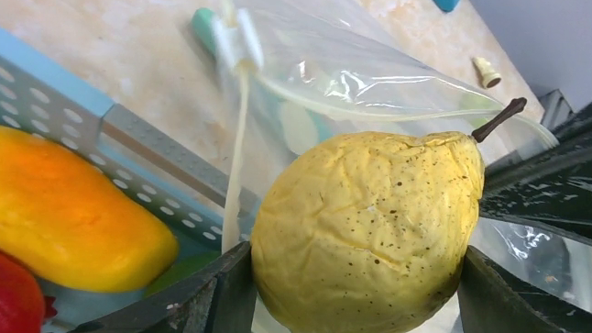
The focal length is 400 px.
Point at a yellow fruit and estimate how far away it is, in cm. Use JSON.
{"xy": [45, 209], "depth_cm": 17.9}
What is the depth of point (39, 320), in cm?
17.4
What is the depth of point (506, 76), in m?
0.564
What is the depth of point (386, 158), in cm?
11.6
